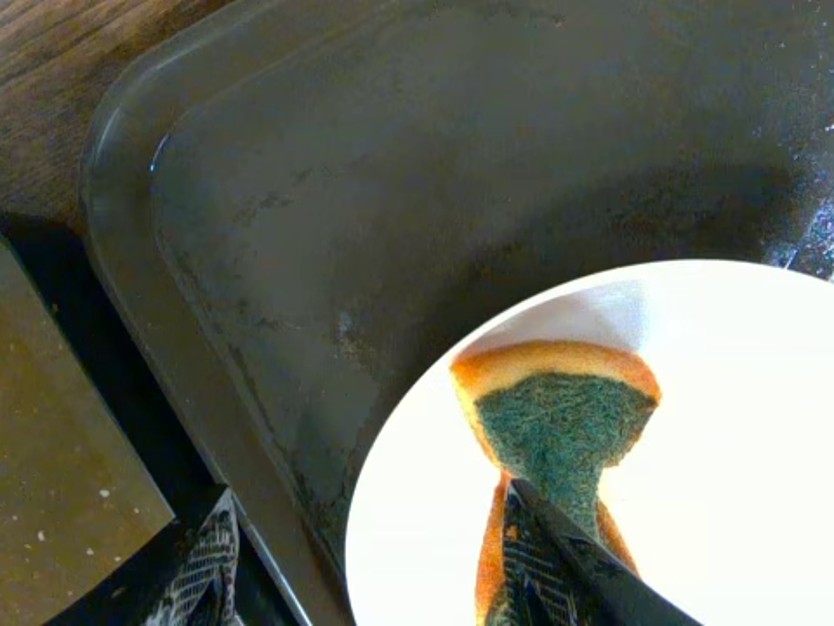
If I poke the white plate seen at (763, 492) on its left side, will it slide toward the centre of the photo?
No.
Suppose the white plate seen at (763, 492) gets bumped rightward in the photo. Does that move it toward the centre?
No.
